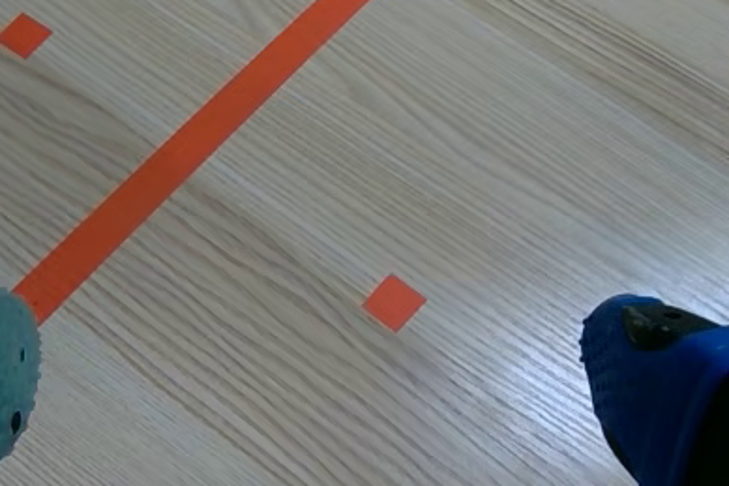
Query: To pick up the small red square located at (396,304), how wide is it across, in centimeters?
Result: I'd say 2.0 centimeters.
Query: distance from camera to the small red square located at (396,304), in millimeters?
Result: Looks like 317 millimeters.
